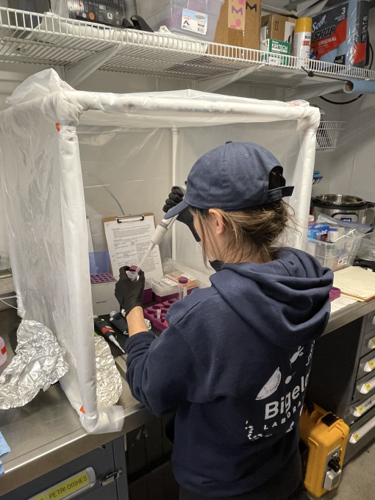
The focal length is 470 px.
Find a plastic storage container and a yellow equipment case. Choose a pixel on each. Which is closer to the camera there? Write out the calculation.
Plastic storage container: at (334, 251), depth ≈ 186.9 cm
Yellow equipment case: at (323, 448), depth ≈ 167.2 cm
Compare the depths: 167.2 < 186.9
Closer: yellow equipment case
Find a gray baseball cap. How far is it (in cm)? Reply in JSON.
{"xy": [232, 179], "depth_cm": 101.7}
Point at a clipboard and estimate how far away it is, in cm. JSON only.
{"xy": [131, 243], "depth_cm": 173.6}
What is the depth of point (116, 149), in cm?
168.8
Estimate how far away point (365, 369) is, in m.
1.834
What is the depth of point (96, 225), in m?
1.702
